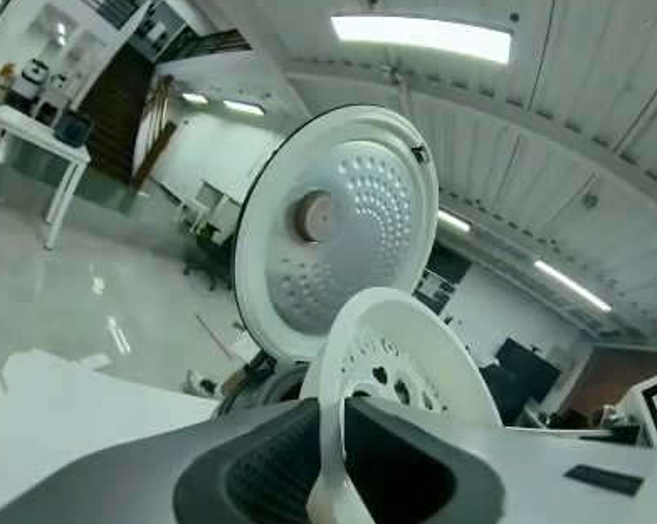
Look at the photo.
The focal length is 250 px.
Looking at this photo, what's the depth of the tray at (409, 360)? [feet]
0.7
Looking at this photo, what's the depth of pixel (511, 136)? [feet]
6.1
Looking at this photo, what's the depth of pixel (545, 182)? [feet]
6.6
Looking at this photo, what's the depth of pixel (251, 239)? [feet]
0.5
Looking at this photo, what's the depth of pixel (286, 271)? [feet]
0.7
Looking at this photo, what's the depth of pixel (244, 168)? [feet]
13.3
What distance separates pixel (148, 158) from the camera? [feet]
11.6
